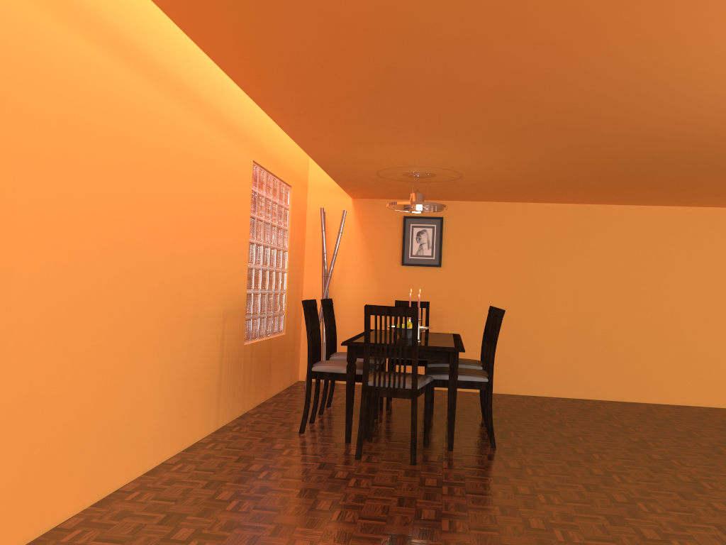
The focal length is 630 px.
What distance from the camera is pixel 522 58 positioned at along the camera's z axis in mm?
2210

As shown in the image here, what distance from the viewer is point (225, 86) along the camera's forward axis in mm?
3682

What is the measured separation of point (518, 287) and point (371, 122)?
116 inches

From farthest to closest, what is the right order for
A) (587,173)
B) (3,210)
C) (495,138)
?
1. (587,173)
2. (495,138)
3. (3,210)

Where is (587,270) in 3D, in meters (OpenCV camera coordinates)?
(1.98, -0.02, 5.54)

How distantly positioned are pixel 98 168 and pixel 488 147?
211cm

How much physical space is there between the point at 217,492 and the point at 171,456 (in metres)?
0.61

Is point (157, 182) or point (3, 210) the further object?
point (157, 182)

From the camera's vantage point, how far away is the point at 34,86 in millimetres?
2006

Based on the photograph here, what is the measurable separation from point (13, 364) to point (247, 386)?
95.0 inches

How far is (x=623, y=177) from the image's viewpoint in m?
4.26

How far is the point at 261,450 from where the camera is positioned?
3347mm

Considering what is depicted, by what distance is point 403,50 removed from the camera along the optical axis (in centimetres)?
218

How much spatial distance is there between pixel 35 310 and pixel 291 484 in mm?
1333

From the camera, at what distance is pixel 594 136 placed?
127 inches

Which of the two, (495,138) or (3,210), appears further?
(495,138)

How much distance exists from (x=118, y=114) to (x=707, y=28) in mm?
2115

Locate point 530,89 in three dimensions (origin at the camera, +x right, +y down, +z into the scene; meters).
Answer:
(0.68, -0.74, 2.53)

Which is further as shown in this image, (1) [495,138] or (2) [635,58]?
(1) [495,138]

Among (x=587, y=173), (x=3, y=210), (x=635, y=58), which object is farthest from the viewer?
(x=587, y=173)

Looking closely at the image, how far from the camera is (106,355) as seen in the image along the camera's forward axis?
2501 millimetres

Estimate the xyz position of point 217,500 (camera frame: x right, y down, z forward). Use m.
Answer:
(-0.59, 0.92, 2.55)

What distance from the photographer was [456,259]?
570 cm
